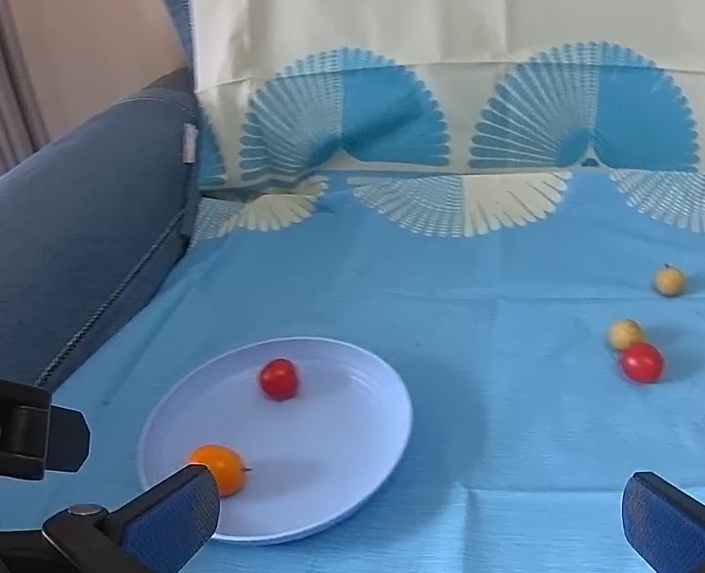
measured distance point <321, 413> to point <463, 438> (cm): 10.7
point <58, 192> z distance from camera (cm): 58.2
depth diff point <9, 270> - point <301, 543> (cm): 12.6
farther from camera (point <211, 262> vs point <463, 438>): point <211, 262>
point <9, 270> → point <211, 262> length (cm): 23.6
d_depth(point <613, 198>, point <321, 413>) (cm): 17.7
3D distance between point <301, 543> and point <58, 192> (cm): 43.1
